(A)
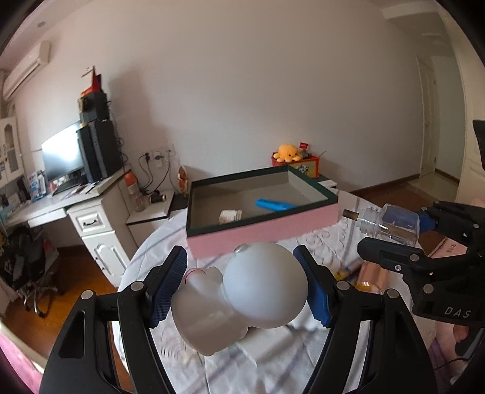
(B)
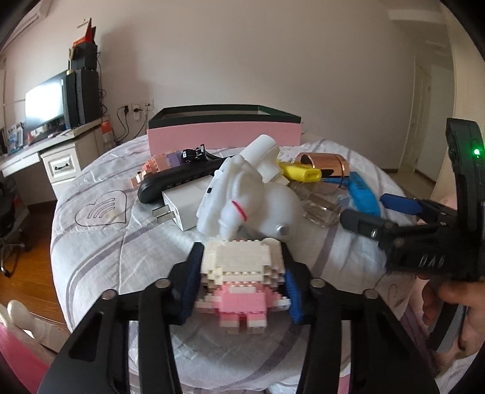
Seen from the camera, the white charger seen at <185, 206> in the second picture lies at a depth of 13.5 cm.
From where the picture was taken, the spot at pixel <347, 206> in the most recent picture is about 16.7 cm away.
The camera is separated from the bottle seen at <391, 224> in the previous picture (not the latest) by 10.5 cm.
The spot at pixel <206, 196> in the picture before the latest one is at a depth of 49.9 cm.
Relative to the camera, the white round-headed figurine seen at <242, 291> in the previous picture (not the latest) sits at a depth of 6.9 cm.
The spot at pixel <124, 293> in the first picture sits 6.2 cm from the camera.
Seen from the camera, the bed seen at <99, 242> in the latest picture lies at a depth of 11.3 cm.
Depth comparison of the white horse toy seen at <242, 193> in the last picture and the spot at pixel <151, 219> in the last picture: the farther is the spot at pixel <151, 219> in the last picture.
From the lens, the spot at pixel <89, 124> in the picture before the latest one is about 79.1 cm away.
